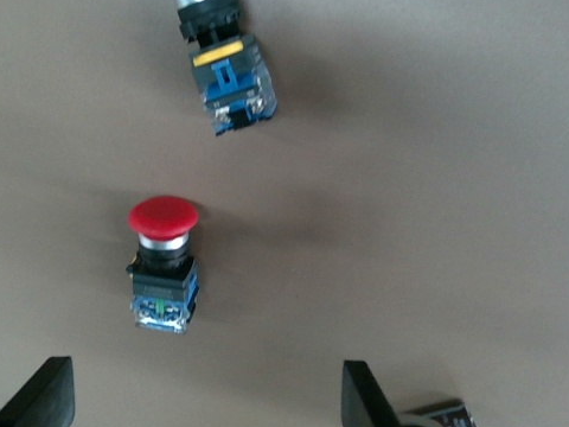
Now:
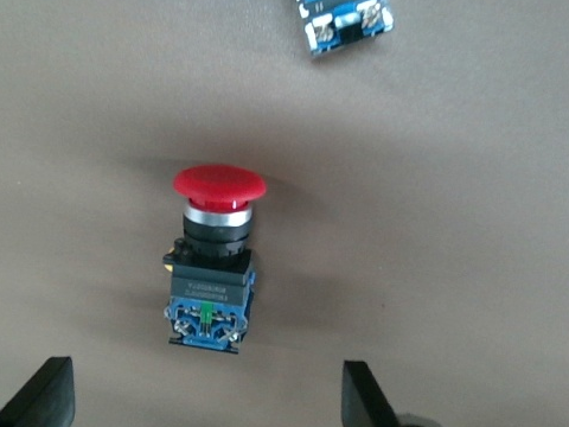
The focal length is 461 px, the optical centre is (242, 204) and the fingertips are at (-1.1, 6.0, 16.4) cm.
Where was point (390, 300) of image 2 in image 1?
[302, 293]
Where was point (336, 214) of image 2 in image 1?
[254, 230]
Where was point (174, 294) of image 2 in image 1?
[136, 294]
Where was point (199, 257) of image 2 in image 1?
[152, 269]
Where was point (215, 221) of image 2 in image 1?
[160, 246]
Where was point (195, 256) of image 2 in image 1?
[148, 268]
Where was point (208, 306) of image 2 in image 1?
[161, 301]
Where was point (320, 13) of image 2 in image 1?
[218, 107]
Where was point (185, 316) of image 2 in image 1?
[145, 308]
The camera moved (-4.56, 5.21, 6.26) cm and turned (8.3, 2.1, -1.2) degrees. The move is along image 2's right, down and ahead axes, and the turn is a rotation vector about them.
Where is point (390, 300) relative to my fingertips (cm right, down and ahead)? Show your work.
In image 1: (302, 293)
Lens distortion: small
Corrected for the turn = (302, 293) rotated by (-8.3, -2.1, 1.2) degrees = (284, 365)
Disparity in x = 284 - 390 = -106 px
Pixels from centre = 284 - 242 = 42 px
Depth = (focal length × move right - pixels from centre × move ahead) / disparity = (461 × (-4.56) - 42 × 6.26) / (-106) = (-2102.16 - 262.92) / (-106) = -2365.08 / (-106) = 22.3 cm
Right of the camera = (x - centre x) × depth / focal length = (390 - 242) × 22.3 / 461 = 7.2 cm
Down from the camera = (y - centre y) × depth / focal length = (300 - 204) × 22.3 / 461 = 4.6 cm
Offset = (right, down, depth) - fingertips = (7.2, 4.6, 22.3) - (-1.1, 6.0, 16.4) = (8.3, -1.4, 5.9) cm
Between the fingers? no
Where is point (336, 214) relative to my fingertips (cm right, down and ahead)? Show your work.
In image 1: (254, 230)
Lens distortion: small
Corrected for the turn = (254, 230) rotated by (-8.3, -2.1, 1.2) degrees = (236, 298)
Disparity in x = 236 - 336 = -100 px
Pixels from centre = 236 - 242 = -6 px
Depth = (focal length × move right - pixels from centre × move ahead) / disparity = (461 × (-4.56) - (-6) × 6.26) / (-100) = (-2102.16 - (-37.56)) / (-100) = -2064.6 / (-100) = 20.6 cm
Right of the camera = (x - centre x) × depth / focal length = (336 - 242) × 20.6 / 461 = 4.2 cm
Down from the camera = (y - centre y) × depth / focal length = (214 - 204) × 20.6 / 461 = 0.4 cm
Offset = (right, down, depth) - fingertips = (4.2, 0.4, 20.6) - (-1.1, 6.0, 16.4) = (5.3, -5.6, 4.2) cm
Between the fingers? no
